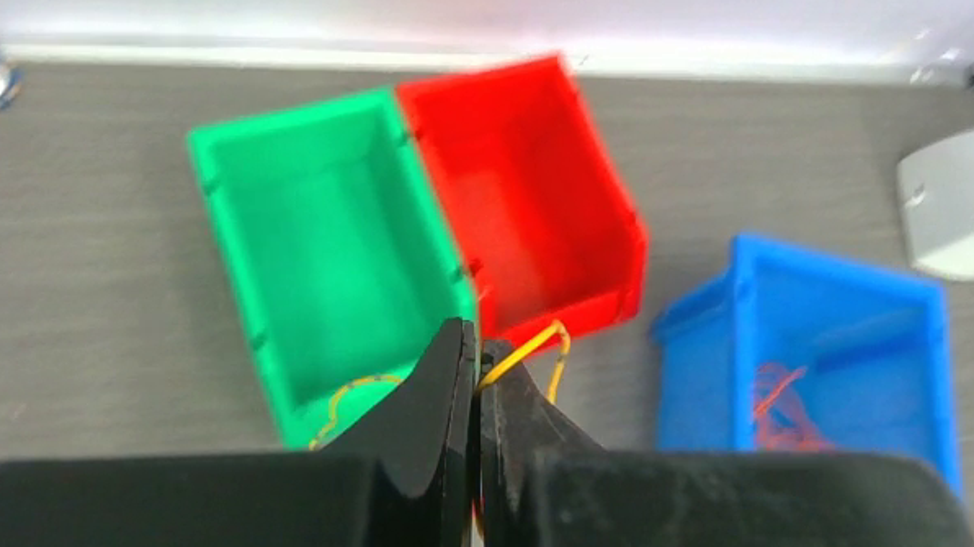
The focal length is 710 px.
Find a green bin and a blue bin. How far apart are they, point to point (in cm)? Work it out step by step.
Green bin: pixel (335, 237), depth: about 46.6 cm
Blue bin: pixel (811, 311), depth: about 48.2 cm
Difference across the image: about 32.5 cm
Depth difference = 48.2 - 46.6 = 1.6 cm
Straight-line distance = sqrt(difference across the image^2 + depth difference^2) = sqrt(32.5^2 + 1.6^2) = 32.5 cm
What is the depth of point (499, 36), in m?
0.55
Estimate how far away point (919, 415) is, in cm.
43.5
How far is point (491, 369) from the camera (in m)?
0.12
